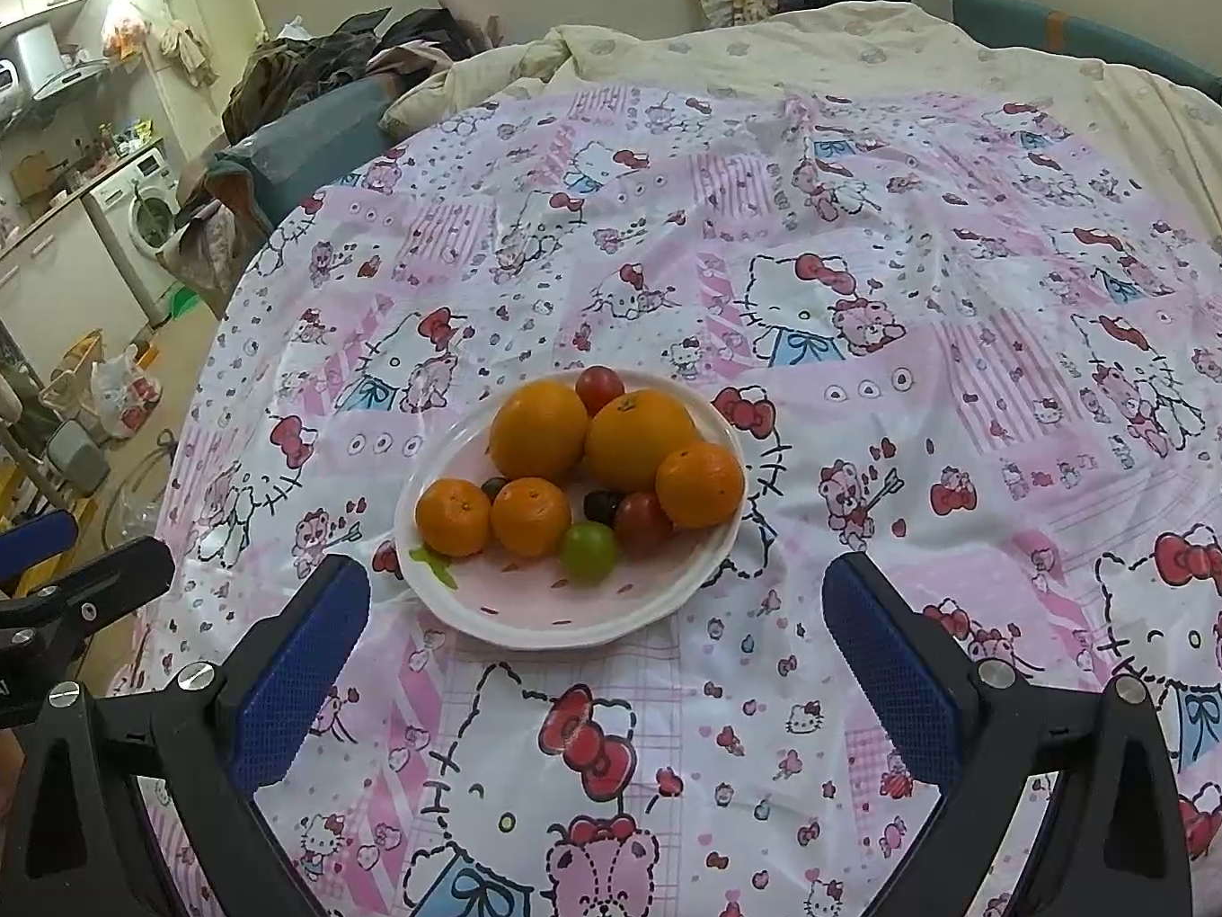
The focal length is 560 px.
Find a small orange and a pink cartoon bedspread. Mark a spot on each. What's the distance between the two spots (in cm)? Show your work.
Small orange: at (699, 483), depth ≈ 25.4 cm
Pink cartoon bedspread: at (978, 369), depth ≈ 29.2 cm
Gap in the image plane ≈ 20.4 cm
Depth gap = 29.2 - 25.4 = 3.8 cm
Straight-line distance = √(gap in the image plane² + depth gap²) = √(20.4² + 3.8²) = 20.8 cm
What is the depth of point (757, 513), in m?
0.273
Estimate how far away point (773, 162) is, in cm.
53.3
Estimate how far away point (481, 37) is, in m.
1.155
